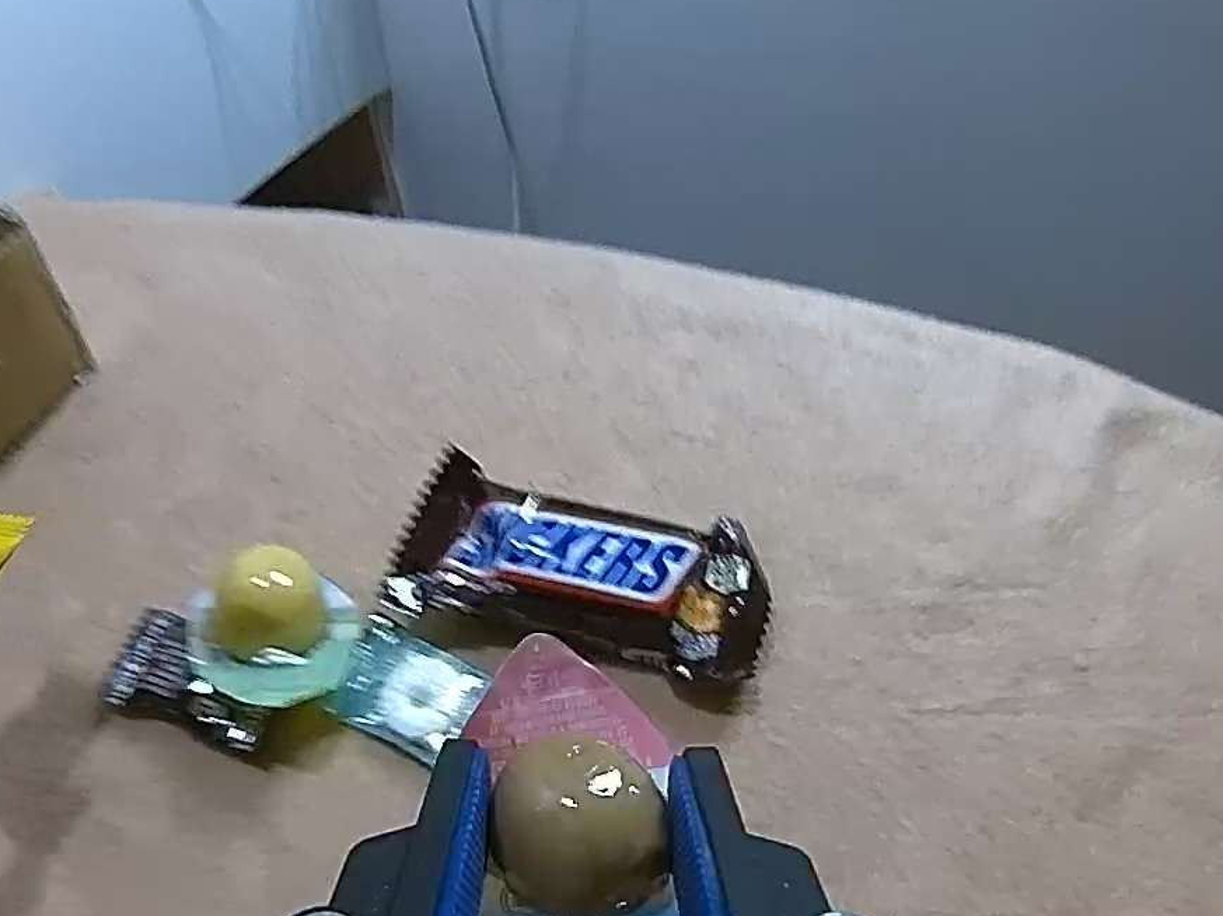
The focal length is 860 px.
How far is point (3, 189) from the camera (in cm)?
41.7
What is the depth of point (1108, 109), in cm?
44.7
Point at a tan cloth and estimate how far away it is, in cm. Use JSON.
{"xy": [1118, 681], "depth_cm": 16.6}
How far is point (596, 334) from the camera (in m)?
0.25
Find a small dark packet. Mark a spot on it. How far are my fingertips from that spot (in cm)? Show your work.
Where the fingertips would meet: at (578, 790), depth ≈ 12.9 cm
Small dark packet: at (628, 586), depth ≈ 17.6 cm
Forward = object depth - fingertip depth = 17.6 - 12.9 = 4.7 cm
Right of the fingertips ≈ 1.1 cm
Down from the fingertips ≈ -3.0 cm
Distance = √(forward² + right² + down²) = √(4.7² + 1.1² + (-3.0)²) = 5.7 cm
